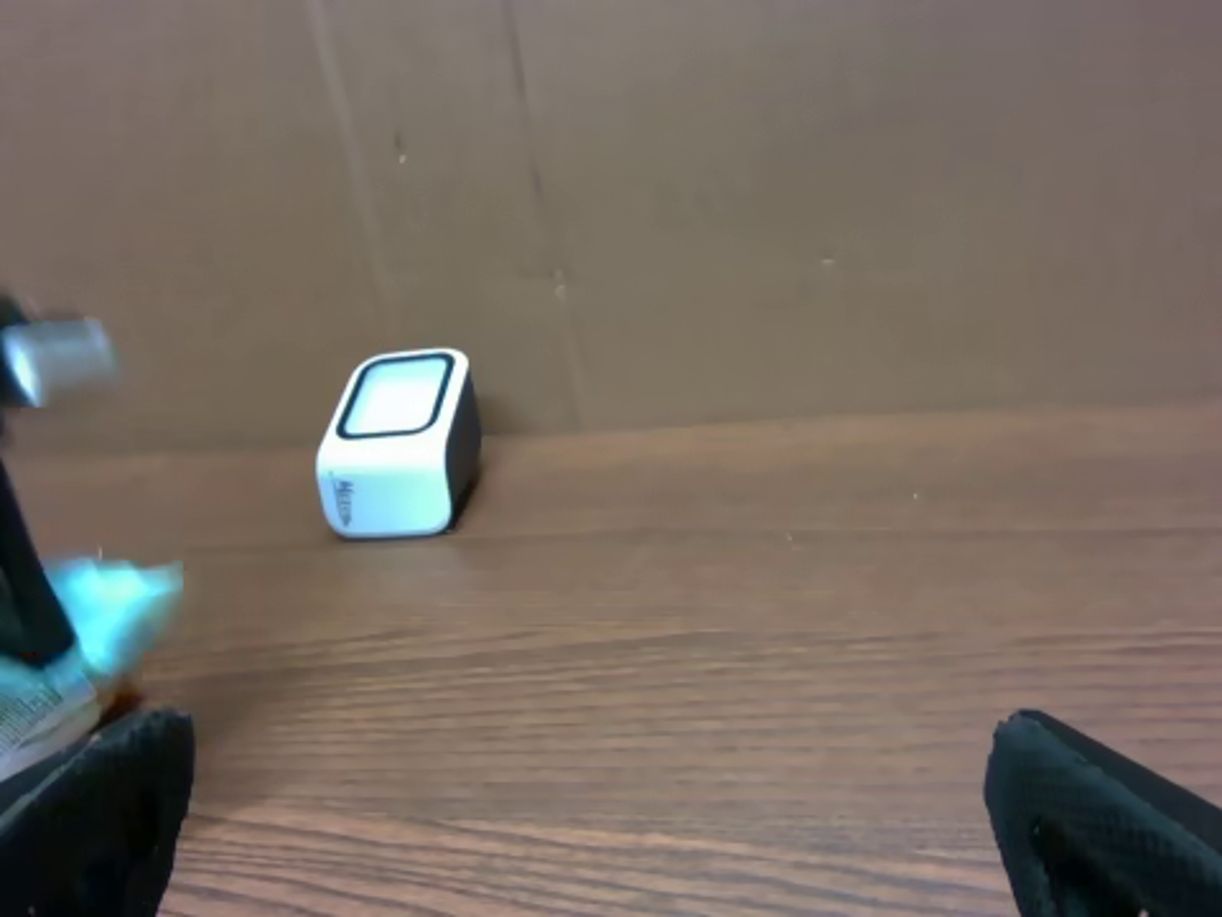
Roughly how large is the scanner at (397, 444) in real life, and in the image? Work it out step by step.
Real span ≈ 10.6 cm
Edges: (322, 444), (479, 444)
Apparent span = 479 - 322 = 157 px
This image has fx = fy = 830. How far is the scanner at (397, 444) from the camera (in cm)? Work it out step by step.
Depth = focal length × real span / apparent span = 830 × 10.6 / 157 = 56.0 cm
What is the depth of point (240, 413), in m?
0.746
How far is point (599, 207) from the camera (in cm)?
58.9
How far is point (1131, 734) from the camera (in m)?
0.312
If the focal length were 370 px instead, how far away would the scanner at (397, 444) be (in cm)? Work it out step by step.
Depth = focal length × real span / apparent span = 370 × 10.6 / 157 = 25.0 cm
